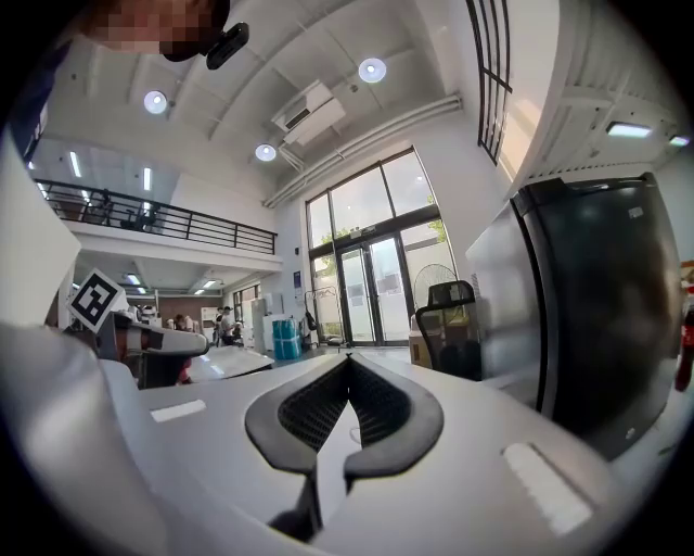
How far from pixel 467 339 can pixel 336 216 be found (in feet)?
13.482

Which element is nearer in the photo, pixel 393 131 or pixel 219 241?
pixel 393 131

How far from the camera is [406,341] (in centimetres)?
310.9

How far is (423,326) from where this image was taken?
1.032 meters

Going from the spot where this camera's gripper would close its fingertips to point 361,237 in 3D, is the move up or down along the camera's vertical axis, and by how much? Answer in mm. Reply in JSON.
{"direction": "up", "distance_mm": 930}

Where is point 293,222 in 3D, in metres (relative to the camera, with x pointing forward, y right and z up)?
(4.676, -1.678, 1.577)

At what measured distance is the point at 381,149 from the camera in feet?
10.864

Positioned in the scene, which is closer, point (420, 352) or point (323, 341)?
point (420, 352)

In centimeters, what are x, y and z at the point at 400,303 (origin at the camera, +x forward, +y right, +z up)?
(325.5, 106.3, -60.0)

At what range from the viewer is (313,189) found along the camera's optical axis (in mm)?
4450

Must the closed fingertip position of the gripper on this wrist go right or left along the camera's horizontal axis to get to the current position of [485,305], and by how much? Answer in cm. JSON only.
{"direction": "right", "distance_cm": 36.2}

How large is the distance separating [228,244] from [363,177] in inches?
158.83

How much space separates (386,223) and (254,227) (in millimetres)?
3838

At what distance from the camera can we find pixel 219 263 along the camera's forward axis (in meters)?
3.481

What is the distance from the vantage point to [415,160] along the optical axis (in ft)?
10.441

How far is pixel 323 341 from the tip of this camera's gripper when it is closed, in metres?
4.304

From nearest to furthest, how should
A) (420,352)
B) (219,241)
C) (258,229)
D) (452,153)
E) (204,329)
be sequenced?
1. (420,352)
2. (452,153)
3. (219,241)
4. (258,229)
5. (204,329)

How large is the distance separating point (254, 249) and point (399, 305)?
423.8 centimetres

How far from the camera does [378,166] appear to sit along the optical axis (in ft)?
12.092

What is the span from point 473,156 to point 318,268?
439.9 centimetres

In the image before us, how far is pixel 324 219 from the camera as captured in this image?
14.792ft

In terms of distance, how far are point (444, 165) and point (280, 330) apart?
4.881 meters

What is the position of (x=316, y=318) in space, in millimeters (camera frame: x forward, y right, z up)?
(4236, -876, -1183)

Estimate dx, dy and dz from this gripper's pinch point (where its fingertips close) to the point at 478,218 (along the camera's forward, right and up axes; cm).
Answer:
(219.6, 223.5, 100.6)

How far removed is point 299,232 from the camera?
14.654 feet

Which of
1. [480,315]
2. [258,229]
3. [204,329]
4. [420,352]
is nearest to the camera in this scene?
[480,315]

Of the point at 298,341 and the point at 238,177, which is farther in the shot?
the point at 238,177
